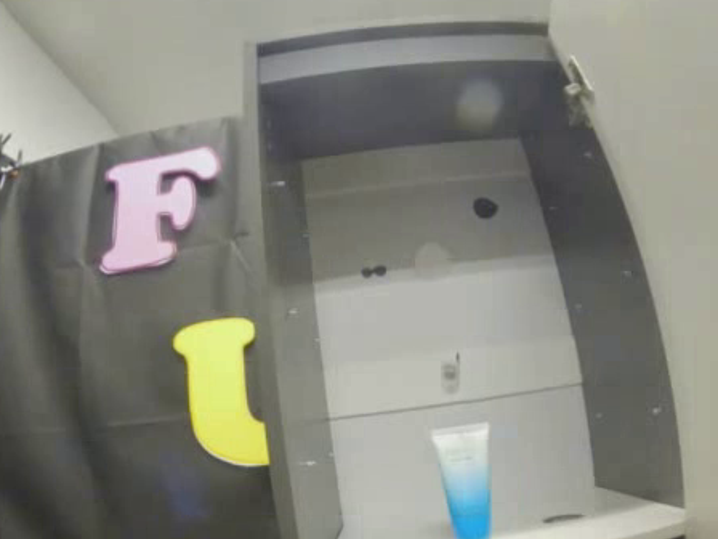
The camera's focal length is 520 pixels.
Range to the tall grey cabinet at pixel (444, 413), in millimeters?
Around 680 millimeters.
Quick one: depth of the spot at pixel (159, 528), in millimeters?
Estimated at 822 millimeters.
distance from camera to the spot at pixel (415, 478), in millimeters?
Approximately 643 millimeters.
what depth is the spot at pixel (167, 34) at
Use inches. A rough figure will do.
I'd say 92 inches.
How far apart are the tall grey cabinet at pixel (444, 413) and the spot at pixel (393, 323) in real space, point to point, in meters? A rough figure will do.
About 0.16 meters apart.
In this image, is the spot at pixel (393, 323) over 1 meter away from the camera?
Nope.
